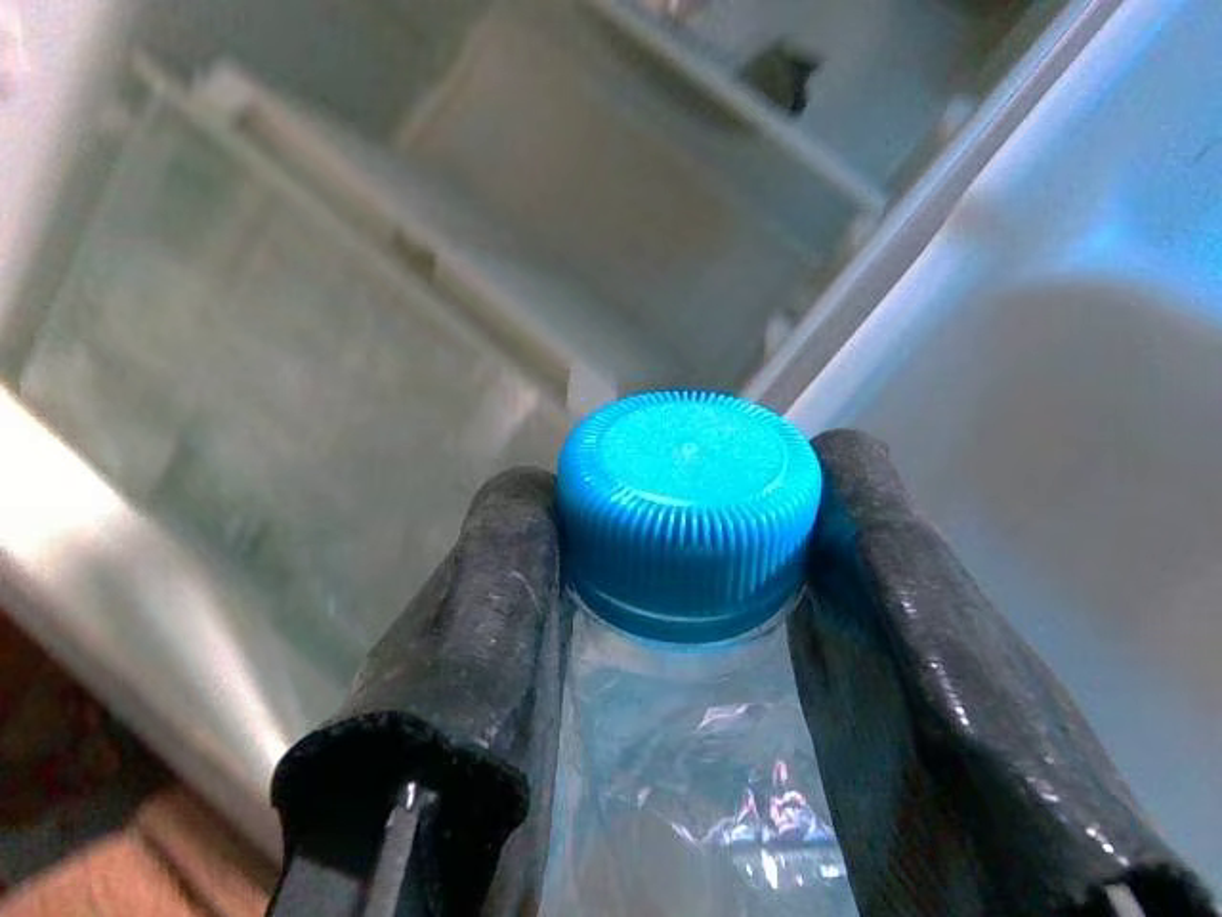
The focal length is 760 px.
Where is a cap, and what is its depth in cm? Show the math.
Location: (688, 501)
Opposite edges: (560, 510), (812, 523)
Apparent size = sqrt((812 - 560)^2 + (523 - 510)^2) = 252 px
Actual size: about 2.7 cm
Distance = focal length * actual size / apparent size = 760 * 2.7 / 252 = 8.1 cm
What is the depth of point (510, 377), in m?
0.404
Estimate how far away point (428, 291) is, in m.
0.408
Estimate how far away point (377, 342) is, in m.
0.421
